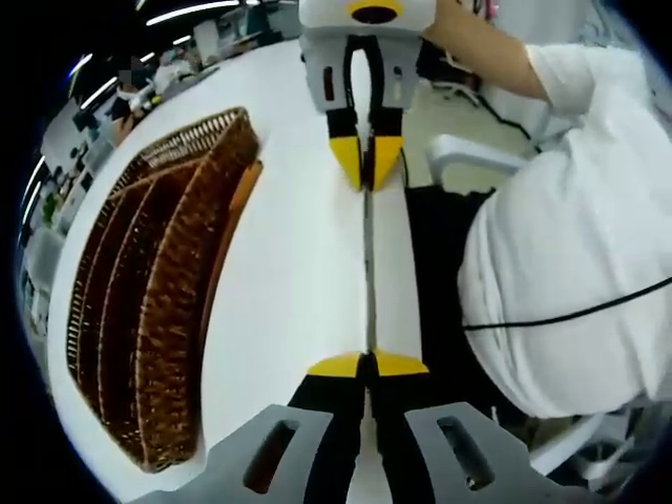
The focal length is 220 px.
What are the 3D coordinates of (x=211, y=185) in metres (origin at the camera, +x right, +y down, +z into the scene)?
(-0.120, -0.060, 0.146)

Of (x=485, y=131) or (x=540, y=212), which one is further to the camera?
(x=485, y=131)

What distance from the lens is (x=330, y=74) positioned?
0.12 meters

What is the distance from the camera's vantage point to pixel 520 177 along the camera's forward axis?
0.655 feet

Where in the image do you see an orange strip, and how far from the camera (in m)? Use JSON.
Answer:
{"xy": [236, 215], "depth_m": 0.167}

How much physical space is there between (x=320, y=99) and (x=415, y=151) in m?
1.30

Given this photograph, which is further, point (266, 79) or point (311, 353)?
point (266, 79)

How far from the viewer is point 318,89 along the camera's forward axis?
123 millimetres

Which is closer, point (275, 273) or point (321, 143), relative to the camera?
point (275, 273)

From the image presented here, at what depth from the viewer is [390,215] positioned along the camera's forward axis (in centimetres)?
16.4

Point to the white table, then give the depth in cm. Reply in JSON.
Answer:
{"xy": [294, 252], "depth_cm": 15.2}

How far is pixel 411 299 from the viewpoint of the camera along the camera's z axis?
135 mm

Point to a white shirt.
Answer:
(567, 274)

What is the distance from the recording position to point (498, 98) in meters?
1.54

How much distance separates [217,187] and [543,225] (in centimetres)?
29.5

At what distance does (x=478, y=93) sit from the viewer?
1801 millimetres

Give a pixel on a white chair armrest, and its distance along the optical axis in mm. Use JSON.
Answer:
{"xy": [473, 155], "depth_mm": 331}

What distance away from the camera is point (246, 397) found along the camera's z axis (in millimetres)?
107

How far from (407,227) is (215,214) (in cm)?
15.6

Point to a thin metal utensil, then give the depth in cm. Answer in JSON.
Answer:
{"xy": [368, 263], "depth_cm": 14.9}

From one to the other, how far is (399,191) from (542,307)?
16.4cm

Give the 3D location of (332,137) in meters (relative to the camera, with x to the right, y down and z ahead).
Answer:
(-0.019, -0.090, 0.146)

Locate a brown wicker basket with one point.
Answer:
[158,305]
